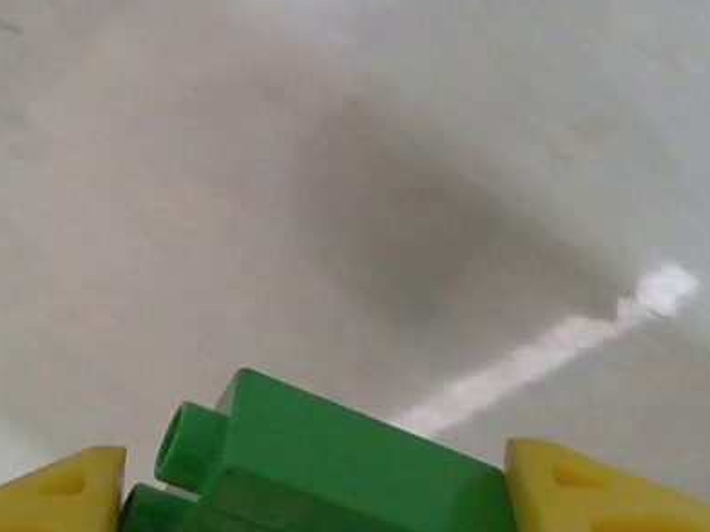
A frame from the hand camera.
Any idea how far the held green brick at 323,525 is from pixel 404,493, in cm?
1.0 cm
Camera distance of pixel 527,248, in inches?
4.8 in
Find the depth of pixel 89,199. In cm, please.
13.5 cm
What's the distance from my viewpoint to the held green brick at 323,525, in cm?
7.8 cm
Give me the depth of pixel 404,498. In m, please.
0.081 m
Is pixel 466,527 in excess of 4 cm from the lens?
yes
